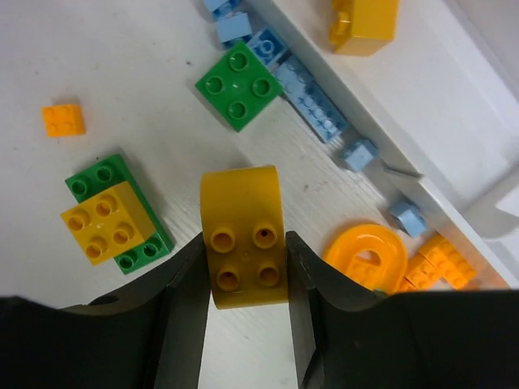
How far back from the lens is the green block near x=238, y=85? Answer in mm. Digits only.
153
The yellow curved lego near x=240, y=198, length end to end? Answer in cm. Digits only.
5.6
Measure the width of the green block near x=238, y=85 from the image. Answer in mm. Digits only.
30
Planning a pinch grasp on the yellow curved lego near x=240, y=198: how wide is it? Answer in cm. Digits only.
3.2
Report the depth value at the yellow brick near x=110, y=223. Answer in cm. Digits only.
15.7
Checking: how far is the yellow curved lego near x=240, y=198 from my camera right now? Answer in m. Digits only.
0.125
